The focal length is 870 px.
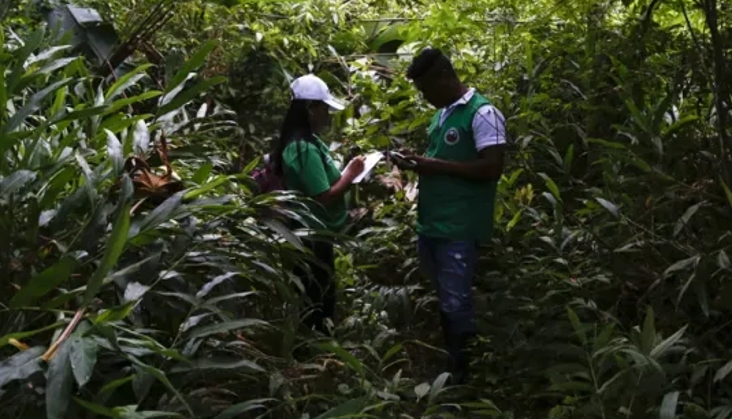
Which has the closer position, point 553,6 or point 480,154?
point 480,154

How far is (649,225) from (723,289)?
0.99 metres

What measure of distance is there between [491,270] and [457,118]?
1396 mm

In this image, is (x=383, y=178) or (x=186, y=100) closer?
(x=186, y=100)

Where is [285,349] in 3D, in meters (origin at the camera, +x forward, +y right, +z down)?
(3.00, -0.27, 0.48)

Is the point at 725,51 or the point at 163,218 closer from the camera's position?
the point at 163,218

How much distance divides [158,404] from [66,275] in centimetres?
46

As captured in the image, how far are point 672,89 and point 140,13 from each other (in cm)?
313

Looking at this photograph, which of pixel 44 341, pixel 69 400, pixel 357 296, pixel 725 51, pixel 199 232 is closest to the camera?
pixel 69 400

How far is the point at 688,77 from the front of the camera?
15.4 ft

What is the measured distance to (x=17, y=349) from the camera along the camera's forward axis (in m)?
2.43

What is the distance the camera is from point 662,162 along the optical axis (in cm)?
396

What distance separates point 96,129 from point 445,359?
2.13 metres

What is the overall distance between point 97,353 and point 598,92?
3.82 meters

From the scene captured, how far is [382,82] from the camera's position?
22.6 feet

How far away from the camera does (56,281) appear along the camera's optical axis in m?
2.27

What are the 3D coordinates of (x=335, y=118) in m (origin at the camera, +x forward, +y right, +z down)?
(6.35, -0.22, -0.66)

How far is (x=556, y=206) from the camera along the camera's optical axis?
427 centimetres

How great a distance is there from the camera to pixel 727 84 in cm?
351

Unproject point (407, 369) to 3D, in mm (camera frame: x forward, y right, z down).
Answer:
(4378, 206, 793)

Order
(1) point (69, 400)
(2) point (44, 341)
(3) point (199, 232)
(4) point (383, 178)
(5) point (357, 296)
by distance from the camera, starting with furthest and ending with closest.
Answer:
1. (4) point (383, 178)
2. (5) point (357, 296)
3. (3) point (199, 232)
4. (2) point (44, 341)
5. (1) point (69, 400)

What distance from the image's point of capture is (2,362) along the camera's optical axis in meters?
2.17

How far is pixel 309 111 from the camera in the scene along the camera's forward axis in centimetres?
435
